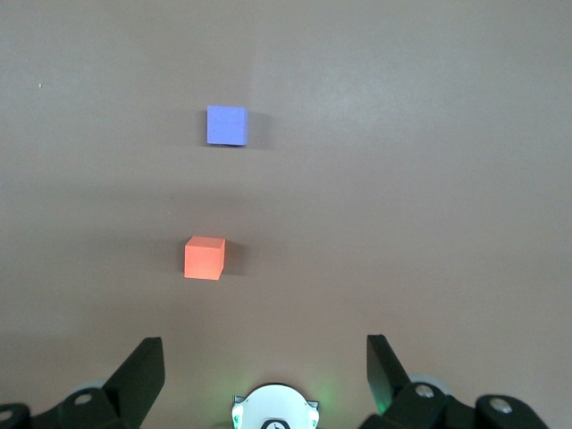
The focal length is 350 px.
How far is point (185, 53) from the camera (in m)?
0.592
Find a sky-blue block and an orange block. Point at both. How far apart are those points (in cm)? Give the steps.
Sky-blue block: at (227, 122), depth: about 56.4 cm
Orange block: at (203, 250), depth: about 61.3 cm
Gap in the image plane: about 22.0 cm
Depth gap = 61.3 - 56.4 = 4.9 cm
Total distance = sqrt(gap in the image plane^2 + depth gap^2) = sqrt(22.0^2 + 4.9^2) = 22.5 cm
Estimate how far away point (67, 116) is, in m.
0.616
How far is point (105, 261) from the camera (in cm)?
67.9
